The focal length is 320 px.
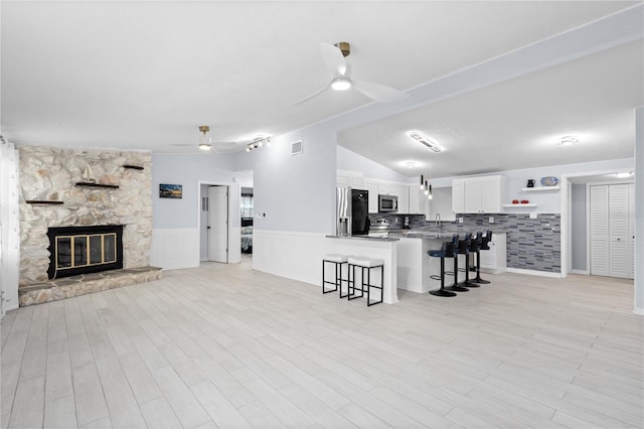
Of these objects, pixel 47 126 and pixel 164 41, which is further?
pixel 47 126

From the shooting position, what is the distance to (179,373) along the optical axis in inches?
102

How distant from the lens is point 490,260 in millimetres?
6922

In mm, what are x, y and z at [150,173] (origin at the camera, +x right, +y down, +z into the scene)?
(-3662, -870, 6871)

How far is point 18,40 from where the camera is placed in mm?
2469

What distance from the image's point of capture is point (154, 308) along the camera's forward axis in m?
4.38

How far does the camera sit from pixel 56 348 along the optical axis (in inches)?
122

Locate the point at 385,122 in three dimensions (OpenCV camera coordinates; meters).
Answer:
(1.01, -1.46, 5.10)

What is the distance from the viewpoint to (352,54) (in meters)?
3.16

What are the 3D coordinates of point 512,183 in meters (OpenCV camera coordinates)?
(4.29, -0.69, 7.23)

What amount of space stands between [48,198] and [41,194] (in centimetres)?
11

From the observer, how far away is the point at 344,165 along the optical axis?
7336mm

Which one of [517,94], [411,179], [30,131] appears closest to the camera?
[517,94]

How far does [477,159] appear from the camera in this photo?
21.9 ft

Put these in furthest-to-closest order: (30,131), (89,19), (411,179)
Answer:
(411,179)
(30,131)
(89,19)

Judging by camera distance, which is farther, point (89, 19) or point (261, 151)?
point (261, 151)

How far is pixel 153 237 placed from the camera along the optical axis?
23.6 ft

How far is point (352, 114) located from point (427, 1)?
276cm

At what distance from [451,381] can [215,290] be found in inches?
159

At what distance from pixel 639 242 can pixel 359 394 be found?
4.05 meters

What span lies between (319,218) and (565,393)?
4.09 metres

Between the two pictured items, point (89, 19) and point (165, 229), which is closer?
point (89, 19)

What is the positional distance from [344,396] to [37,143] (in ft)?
21.5
